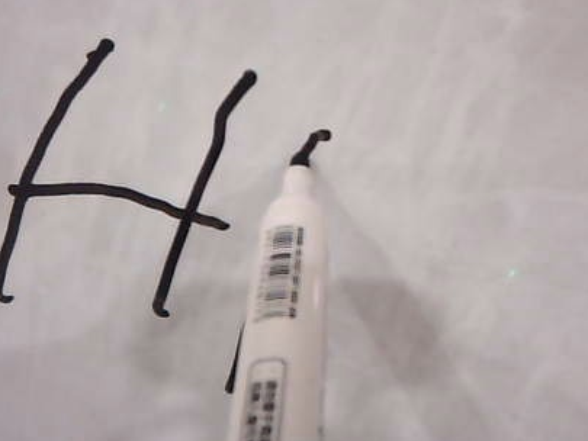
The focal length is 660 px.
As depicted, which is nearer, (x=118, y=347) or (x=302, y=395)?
(x=302, y=395)

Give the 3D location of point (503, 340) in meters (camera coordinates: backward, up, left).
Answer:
(-0.164, -0.030, -0.053)

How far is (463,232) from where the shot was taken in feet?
0.519

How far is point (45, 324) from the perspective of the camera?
0.624 ft

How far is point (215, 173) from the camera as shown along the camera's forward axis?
0.167m

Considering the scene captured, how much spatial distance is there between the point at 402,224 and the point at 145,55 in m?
0.074

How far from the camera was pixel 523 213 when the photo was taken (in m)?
0.154

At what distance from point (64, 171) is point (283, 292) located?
0.085 meters

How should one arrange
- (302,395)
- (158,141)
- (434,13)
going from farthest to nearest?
1. (158,141)
2. (434,13)
3. (302,395)

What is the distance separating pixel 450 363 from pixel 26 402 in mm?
125

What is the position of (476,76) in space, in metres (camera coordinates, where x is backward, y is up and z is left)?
(-0.147, 0.032, -0.041)

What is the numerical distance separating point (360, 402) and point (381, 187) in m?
0.061

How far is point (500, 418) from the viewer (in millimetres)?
171

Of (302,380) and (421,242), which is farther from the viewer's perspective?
(421,242)

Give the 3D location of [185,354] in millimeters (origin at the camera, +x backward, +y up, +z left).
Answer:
(-184, -37, 30)

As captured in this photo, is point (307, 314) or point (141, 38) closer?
point (307, 314)

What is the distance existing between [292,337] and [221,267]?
0.067 meters

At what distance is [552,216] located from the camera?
0.153 metres

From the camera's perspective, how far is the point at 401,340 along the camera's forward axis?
17.0cm

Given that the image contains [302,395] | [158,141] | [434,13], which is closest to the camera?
[302,395]

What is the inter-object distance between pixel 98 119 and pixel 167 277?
0.145 feet

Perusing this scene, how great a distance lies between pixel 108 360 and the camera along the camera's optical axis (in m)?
0.190

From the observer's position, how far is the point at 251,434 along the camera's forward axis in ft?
0.320
